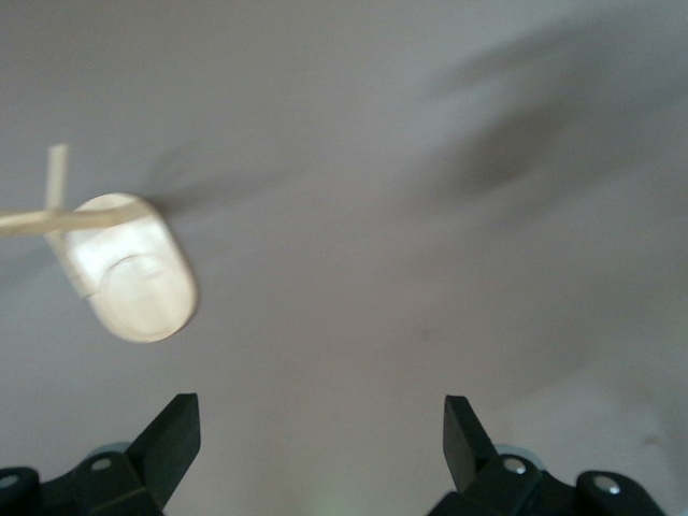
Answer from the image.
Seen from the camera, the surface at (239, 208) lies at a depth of 60.7 cm.
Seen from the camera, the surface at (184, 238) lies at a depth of 60.4 cm.
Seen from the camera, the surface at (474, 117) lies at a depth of 62.6 cm.
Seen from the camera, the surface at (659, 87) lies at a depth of 65.0 cm.
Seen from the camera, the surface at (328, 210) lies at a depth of 62.1 cm.
